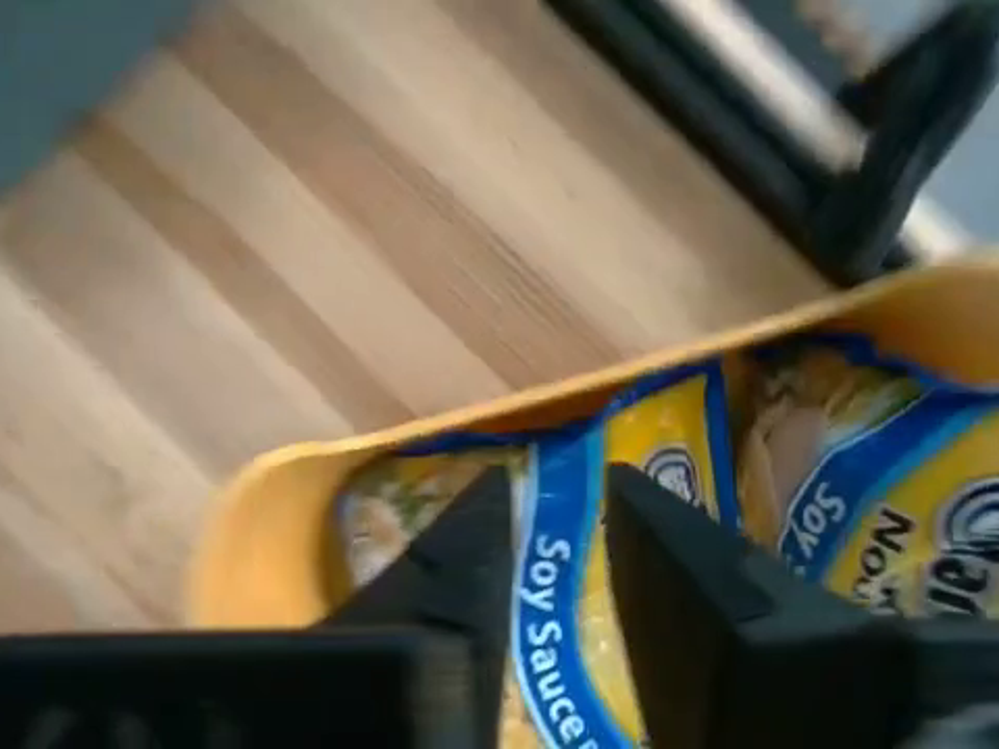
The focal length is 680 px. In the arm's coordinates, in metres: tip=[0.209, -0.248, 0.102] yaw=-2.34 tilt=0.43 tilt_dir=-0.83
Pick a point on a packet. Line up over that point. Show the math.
Packet: pixel (660, 427)
Spot straight below the gripper: (525, 454)
Error right in the picture ≈ 0.035 m
Error up in the picture ≈ 0.010 m
Picture right, in the arm's axes = (cos(yaw), sin(yaw)) = (cos(-2.34), sin(-2.34)) = (-0.696, -0.718)
Picture up, in the arm's axes = (-sin(yaw), cos(yaw)) = (0.718, -0.696)
Move = error right × picture right + error up × picture up = 0.035 × (-0.696, -0.718) + 0.010 × (0.718, -0.696) = (-0.017, -0.032) m
New position = tip + move = (0.209, -0.248) + (-0.017, -0.032) = (0.192, -0.280) m
Length of the move = √((-0.017)² + (-0.032)²) = 0.036 m
Lined up already (within 0.02 m)? 0.036 ≥ 0.02, so no
